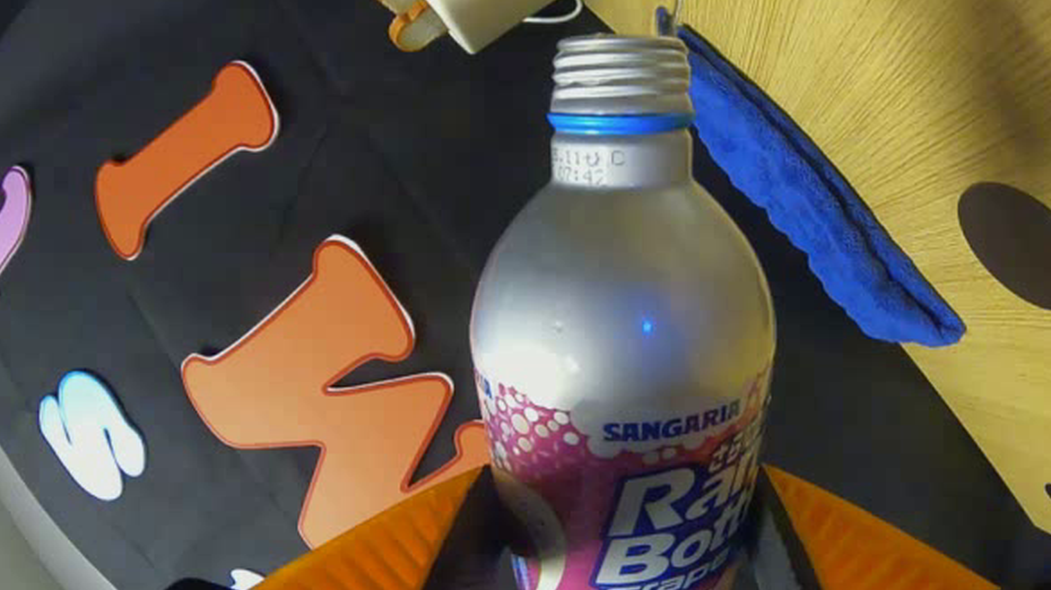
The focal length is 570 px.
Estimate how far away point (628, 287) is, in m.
0.086
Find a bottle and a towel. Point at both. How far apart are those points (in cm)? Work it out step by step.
Bottle: pixel (625, 303), depth ~ 8.6 cm
Towel: pixel (768, 155), depth ~ 43.4 cm
Offset across the image ~ 15.2 cm
Depth offset = 43.4 - 8.6 = 34.8 cm
Total distance = sqrt(offset across the image**2 + depth offset**2) = sqrt(15.2**2 + 34.8**2) = 38.0 cm
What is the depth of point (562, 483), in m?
0.090
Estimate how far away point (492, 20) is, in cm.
47.2
